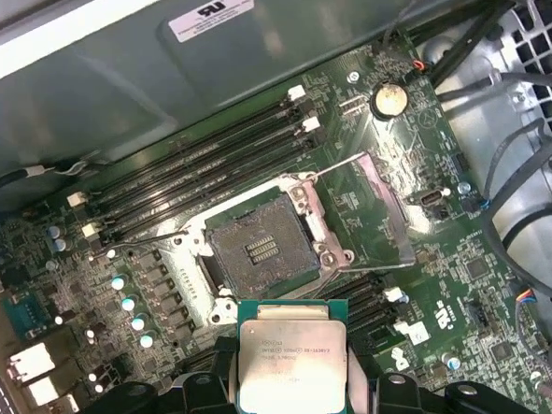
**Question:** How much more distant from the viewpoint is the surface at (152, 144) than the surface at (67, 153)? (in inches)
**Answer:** ~1.8 in

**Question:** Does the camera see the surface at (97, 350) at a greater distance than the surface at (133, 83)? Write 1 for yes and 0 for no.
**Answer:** 1

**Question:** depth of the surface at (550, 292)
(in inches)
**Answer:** ~9.1 in

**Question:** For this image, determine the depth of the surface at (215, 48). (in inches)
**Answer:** ~6.0 in

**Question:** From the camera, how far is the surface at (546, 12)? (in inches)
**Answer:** ~8.5 in

